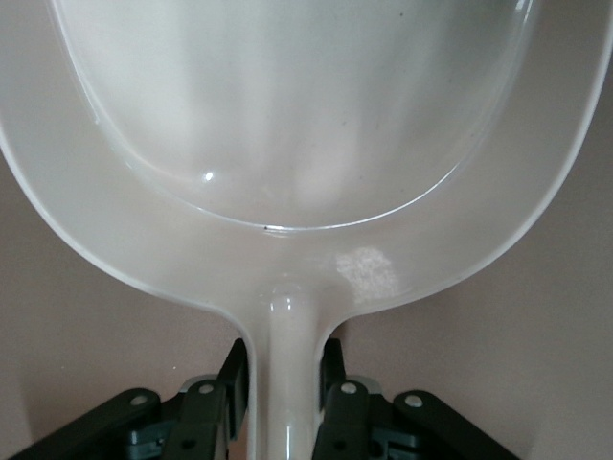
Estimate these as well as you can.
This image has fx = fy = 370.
Input: What is the depth value of the point at (516, 31)? No need to be exact.
Output: Somewhere near 16 cm.
Input: Between the point at (191, 190) and the point at (580, 346), which is at greater depth?
Output: Looks like the point at (580, 346).
Input: What's the camera depth reading for the point at (127, 335)? No need to be exact.
Output: I'd estimate 22 cm.
Input: From where this photo was taken, how far away is the point at (492, 208)? No need to be exact.
Output: Around 15 cm.
Input: Does the camera see the point at (557, 393) from a shorter distance than the point at (455, 432)?
Output: nope
Input: How far is the point at (516, 31) located from the point at (557, 393)? No need to be exact.
Output: Approximately 21 cm.
